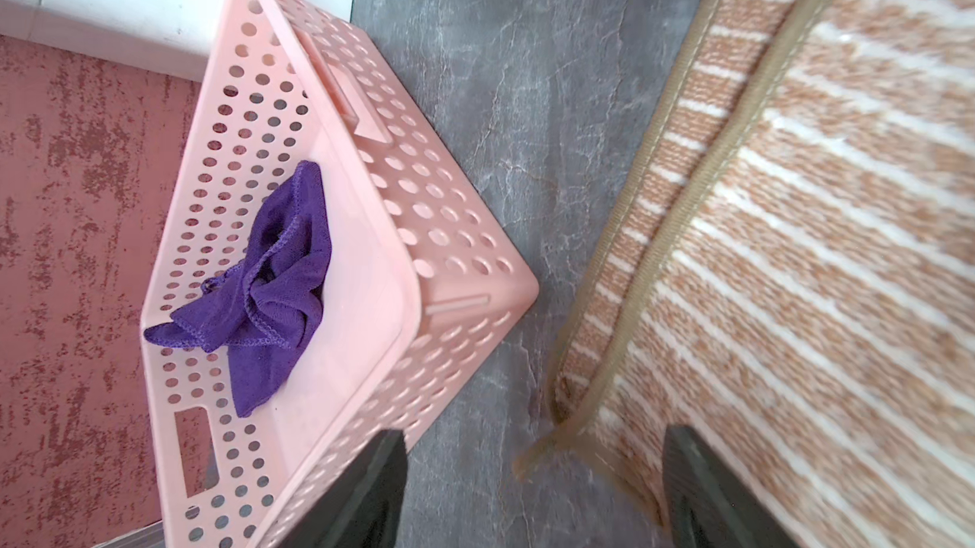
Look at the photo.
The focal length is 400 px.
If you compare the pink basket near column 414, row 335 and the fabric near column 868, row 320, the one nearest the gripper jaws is the pink basket.
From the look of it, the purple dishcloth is 30.5 centimetres from the camera.
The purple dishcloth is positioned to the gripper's left.
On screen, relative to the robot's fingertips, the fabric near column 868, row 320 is higher.
